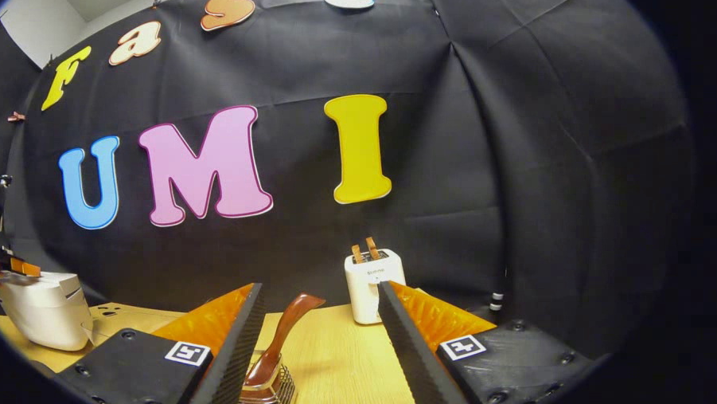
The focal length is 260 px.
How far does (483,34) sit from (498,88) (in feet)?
0.712

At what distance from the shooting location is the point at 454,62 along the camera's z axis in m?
0.661

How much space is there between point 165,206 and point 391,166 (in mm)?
628

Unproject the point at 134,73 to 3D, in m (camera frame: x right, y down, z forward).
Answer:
(-0.712, -0.460, 0.474)

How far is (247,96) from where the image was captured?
0.576 metres

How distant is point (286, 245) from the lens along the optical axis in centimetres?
64.4

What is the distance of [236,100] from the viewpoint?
569mm

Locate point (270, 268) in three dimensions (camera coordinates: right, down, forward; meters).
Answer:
(-0.232, 0.210, 0.644)

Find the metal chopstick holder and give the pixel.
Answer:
[269,395]

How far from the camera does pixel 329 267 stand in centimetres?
68.3

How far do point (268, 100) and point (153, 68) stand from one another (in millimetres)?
448

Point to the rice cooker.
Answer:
(41, 311)

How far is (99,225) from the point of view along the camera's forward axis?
1.516ft

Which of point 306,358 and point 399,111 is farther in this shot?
point 399,111

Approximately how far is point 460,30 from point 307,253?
3.072 ft

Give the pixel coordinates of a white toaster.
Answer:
[374,284]

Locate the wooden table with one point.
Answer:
(348, 367)

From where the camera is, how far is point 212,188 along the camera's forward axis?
564 mm

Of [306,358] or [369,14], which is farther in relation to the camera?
[369,14]

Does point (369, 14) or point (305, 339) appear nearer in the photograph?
point (305, 339)

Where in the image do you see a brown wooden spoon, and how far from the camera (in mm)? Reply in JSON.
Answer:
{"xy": [285, 331], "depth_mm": 244}

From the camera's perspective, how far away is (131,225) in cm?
51.0
